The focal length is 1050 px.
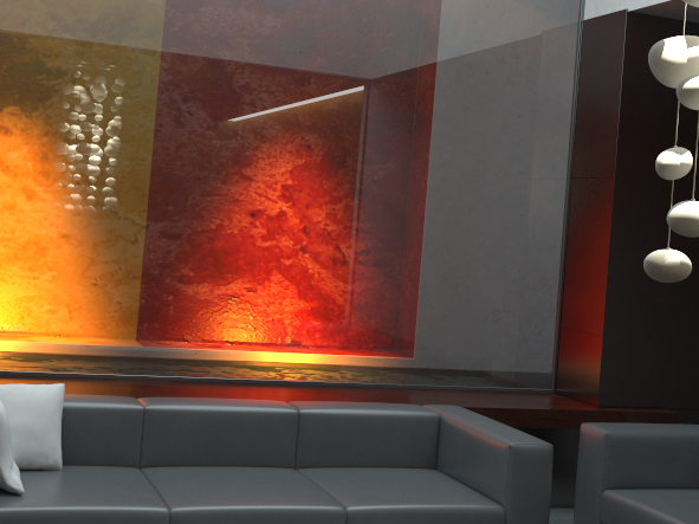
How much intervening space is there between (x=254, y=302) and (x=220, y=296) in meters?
0.21

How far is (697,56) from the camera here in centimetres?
191

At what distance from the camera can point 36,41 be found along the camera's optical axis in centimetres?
556

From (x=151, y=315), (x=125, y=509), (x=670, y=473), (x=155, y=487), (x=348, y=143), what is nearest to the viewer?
(x=125, y=509)

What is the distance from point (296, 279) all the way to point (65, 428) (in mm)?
1913

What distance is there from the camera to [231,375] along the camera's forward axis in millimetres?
6095

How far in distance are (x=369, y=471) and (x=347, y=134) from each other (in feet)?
6.92

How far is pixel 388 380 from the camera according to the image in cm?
647

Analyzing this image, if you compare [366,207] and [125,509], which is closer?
[125,509]

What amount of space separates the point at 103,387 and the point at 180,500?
1404 millimetres

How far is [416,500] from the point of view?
467 cm

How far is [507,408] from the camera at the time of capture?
20.1ft

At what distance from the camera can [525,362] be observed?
22.4 ft

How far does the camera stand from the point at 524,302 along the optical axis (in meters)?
6.79

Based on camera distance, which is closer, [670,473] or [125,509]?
[125,509]

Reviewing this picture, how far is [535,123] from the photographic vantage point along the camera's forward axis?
6746 millimetres

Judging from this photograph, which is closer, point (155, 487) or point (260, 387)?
point (155, 487)

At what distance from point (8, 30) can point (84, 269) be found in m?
1.37

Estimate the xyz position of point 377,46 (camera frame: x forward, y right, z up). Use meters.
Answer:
(6.31, 0.17, 1.31)

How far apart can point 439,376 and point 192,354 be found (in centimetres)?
158

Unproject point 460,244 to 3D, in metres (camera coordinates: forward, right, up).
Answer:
(6.60, 0.69, 0.11)

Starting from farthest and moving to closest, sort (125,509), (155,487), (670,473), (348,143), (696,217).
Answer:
(348,143) → (670,473) → (155,487) → (125,509) → (696,217)

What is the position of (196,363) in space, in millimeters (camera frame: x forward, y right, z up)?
(6014, -875, -581)
